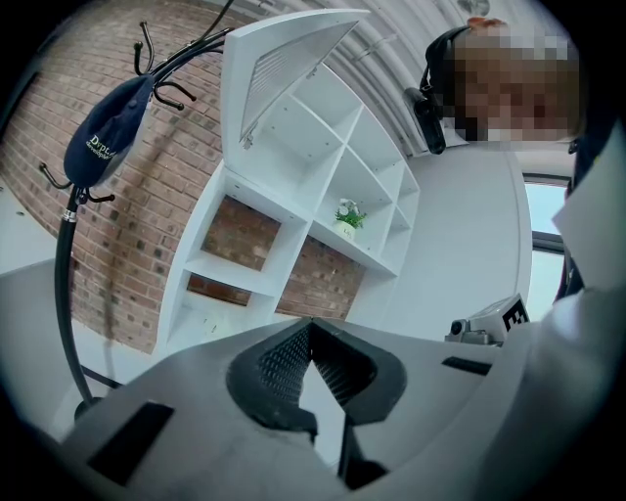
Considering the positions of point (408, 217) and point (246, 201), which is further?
point (408, 217)

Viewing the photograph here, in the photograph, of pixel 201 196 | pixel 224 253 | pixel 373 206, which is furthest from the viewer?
pixel 373 206

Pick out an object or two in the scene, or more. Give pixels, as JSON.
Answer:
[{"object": "coat stand", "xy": [66, 295]}, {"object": "brick wall", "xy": [92, 256]}, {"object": "dark blue cap", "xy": [103, 138]}]

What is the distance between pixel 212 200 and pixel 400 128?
160.0 centimetres

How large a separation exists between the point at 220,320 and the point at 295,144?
2.651 ft

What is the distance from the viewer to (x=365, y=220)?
0.800 metres

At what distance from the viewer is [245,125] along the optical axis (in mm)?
236

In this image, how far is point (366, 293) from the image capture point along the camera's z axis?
956 millimetres

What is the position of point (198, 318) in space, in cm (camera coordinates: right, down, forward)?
(-42.4, 25.9, 43.5)

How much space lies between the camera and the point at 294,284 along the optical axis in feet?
2.683

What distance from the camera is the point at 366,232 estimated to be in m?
0.769

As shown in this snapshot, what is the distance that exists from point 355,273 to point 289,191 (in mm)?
779

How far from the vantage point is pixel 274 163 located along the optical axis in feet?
1.912

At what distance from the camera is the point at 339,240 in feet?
1.908

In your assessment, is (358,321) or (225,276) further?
(358,321)

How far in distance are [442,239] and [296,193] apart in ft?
3.736

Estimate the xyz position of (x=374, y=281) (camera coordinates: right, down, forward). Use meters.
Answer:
(0.418, 0.221, 0.947)

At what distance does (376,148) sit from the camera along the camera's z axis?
73.8cm
